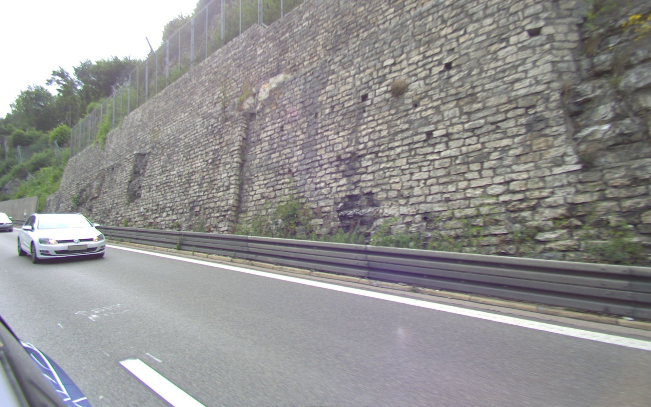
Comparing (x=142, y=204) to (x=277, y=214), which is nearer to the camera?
(x=277, y=214)

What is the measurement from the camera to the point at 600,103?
578 centimetres

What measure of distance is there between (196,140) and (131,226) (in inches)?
235

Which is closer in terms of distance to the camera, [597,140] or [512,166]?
[597,140]

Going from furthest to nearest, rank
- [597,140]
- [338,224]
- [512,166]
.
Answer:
[338,224], [512,166], [597,140]

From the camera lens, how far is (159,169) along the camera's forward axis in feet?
52.0

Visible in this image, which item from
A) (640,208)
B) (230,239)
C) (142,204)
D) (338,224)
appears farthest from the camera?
(142,204)

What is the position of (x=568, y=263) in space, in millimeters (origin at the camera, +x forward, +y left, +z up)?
(4670, -3429, -821)

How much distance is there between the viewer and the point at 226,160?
12264 mm

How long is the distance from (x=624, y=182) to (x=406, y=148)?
3.87 meters

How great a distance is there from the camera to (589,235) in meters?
5.03

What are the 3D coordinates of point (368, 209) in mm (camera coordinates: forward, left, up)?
(8174, -1161, -173)

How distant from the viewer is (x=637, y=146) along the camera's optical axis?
5273mm

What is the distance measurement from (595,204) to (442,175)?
2.59m

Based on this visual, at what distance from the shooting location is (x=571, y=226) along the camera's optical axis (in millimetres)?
5585

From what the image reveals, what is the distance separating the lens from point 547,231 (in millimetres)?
5756

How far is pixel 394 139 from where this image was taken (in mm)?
8184

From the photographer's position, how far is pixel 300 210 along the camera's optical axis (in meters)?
9.66

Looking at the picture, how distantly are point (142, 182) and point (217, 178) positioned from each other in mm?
6890

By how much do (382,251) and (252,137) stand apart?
739cm

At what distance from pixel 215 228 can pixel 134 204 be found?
25.2 feet

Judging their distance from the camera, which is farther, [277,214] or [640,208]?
[277,214]

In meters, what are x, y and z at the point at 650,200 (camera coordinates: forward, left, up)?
(5.02, -4.90, 0.03)
